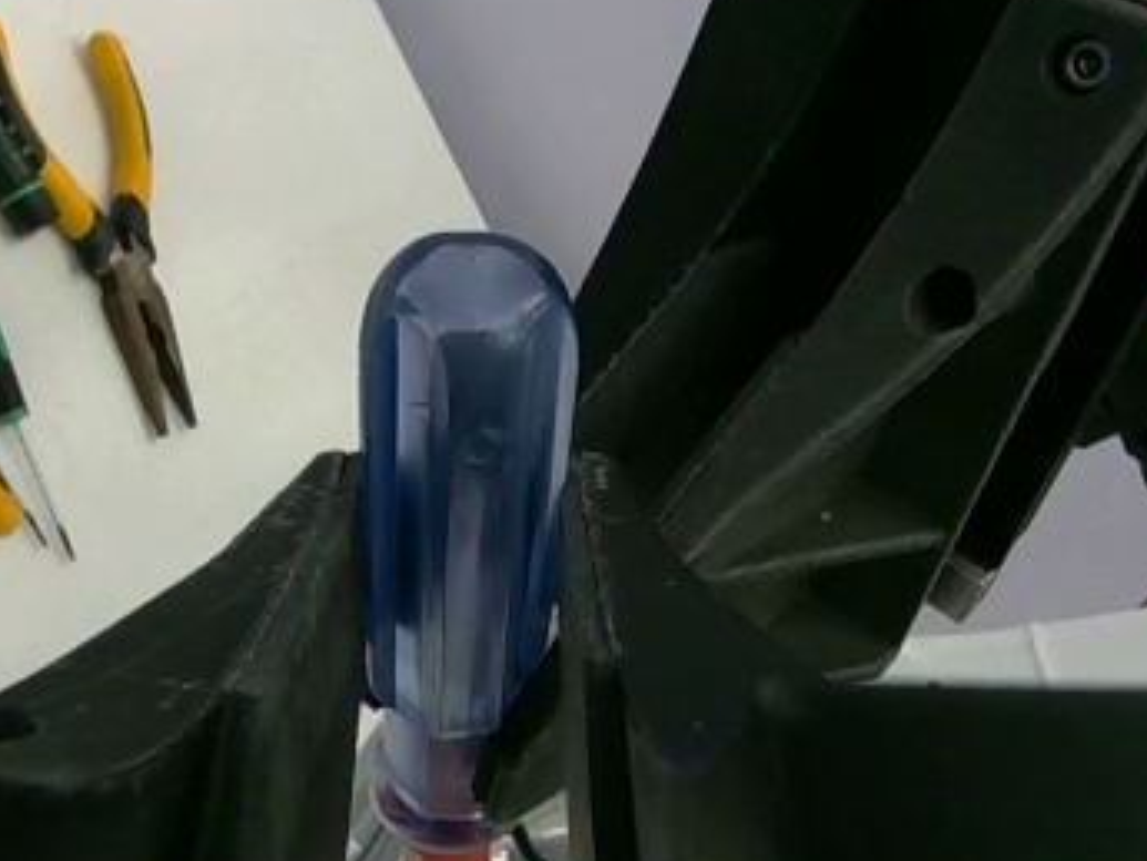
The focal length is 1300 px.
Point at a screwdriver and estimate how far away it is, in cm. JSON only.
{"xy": [470, 324], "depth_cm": 11.0}
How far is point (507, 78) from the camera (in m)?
0.782
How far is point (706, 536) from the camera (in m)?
0.153
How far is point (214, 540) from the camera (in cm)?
48.8
